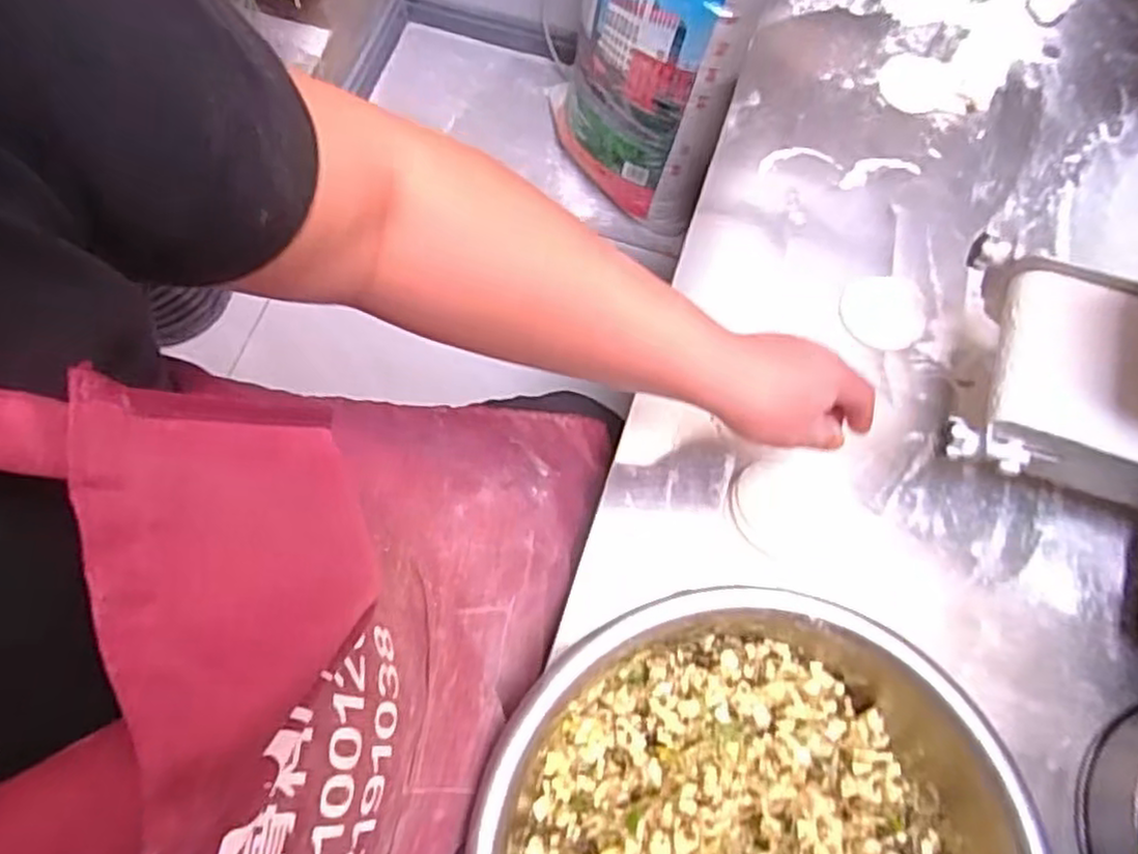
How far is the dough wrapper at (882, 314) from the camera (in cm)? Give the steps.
Edge pixels: (838, 312), (926, 312)
Real span ≈ 7.6 cm
Span in the image = 926 − 838 = 88 px
Focal length ≈ 750 px
Depth = focal length × real span ÷ span in the image = 750 × 7.6 ÷ 88 = 64.8 cm
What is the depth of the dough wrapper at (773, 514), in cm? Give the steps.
Edge pixels: (778, 457), (778, 559)
Real span ≈ 8.0 cm
Span in the image = 559 − 457 = 102 px
Depth = focal length × real span ÷ span in the image = 750 × 8.0 ÷ 102 = 58.8 cm
